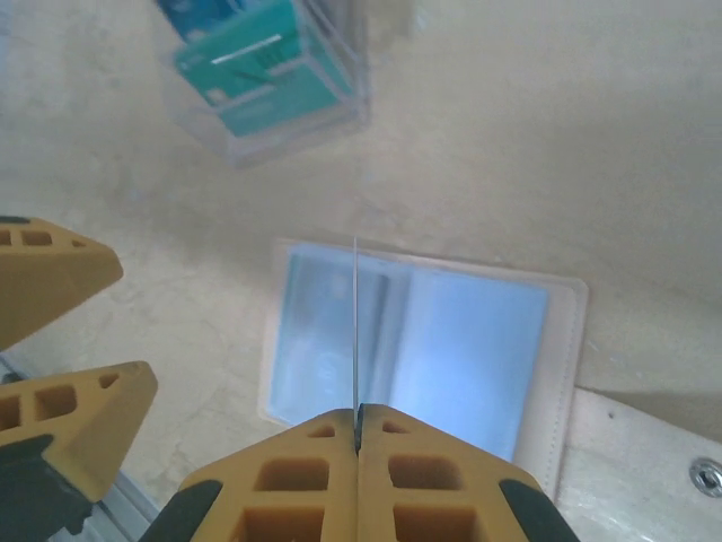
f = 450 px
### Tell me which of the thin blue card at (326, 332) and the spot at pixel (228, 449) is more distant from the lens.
The spot at pixel (228, 449)

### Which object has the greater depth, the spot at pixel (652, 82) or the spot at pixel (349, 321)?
The spot at pixel (349, 321)

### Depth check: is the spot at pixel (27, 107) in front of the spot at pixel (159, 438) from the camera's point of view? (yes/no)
No

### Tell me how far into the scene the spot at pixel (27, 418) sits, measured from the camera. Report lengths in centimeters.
12.1cm

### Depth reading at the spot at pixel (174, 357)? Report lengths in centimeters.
31.7cm

